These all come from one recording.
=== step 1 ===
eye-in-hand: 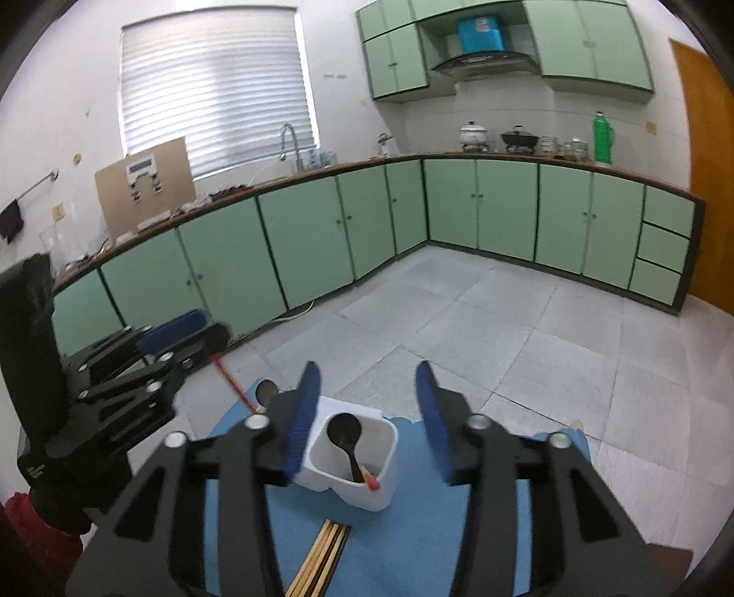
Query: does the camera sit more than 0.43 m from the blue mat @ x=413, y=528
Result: No
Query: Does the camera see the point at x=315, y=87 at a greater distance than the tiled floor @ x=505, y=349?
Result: Yes
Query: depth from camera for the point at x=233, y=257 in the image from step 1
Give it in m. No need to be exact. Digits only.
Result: 1.3
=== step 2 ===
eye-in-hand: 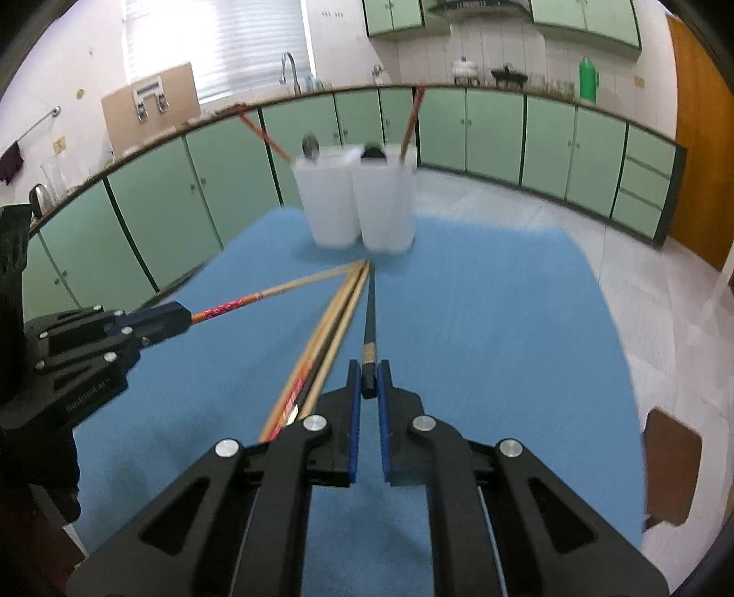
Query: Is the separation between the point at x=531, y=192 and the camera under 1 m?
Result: No
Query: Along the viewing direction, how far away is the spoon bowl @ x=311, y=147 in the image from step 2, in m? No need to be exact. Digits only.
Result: 0.3
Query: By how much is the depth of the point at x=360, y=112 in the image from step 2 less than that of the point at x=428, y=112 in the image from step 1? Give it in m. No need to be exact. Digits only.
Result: 0.6
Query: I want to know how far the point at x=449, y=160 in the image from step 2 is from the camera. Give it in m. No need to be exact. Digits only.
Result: 2.1
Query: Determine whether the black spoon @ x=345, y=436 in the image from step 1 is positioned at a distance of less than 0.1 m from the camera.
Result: No
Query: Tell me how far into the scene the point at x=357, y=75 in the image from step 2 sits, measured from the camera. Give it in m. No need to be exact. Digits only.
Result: 1.9
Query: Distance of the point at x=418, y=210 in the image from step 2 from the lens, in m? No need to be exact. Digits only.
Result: 1.6
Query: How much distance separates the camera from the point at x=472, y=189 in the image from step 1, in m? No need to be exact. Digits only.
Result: 1.8
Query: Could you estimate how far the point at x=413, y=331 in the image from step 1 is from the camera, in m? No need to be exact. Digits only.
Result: 1.4
